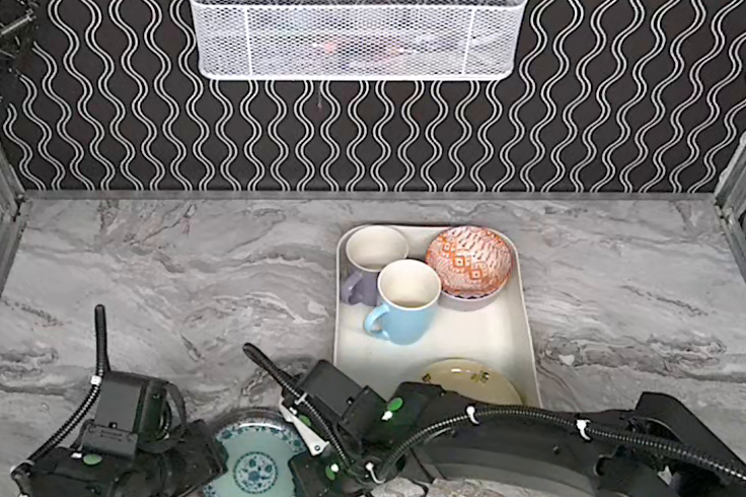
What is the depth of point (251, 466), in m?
0.919
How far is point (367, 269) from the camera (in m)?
1.023
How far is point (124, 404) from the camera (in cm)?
69.6
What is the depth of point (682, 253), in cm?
116.2
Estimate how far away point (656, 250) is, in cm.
116.4
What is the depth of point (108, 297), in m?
1.094
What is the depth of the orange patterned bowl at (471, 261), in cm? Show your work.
Real size: about 11.4 cm
Edge pixels: (430, 261), (512, 261)
Apparent size = 512 - 430 = 82 px
Focal length: about 760 px
Depth = focal length * real size / apparent size = 760 * 11.4 / 82 = 105.7 cm
